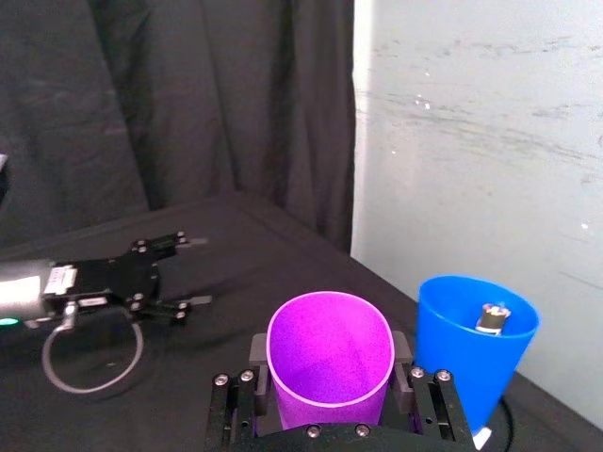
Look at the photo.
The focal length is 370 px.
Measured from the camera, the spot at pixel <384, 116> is 849mm away.
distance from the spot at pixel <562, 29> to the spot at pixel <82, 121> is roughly 781mm
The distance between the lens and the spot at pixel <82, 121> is 668mm.
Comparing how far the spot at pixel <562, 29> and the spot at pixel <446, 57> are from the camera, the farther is the spot at pixel <446, 57>.
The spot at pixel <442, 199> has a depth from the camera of 774mm.
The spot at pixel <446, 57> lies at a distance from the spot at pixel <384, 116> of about 198mm.
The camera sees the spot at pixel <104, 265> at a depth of 367mm.
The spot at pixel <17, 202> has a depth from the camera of 677mm.
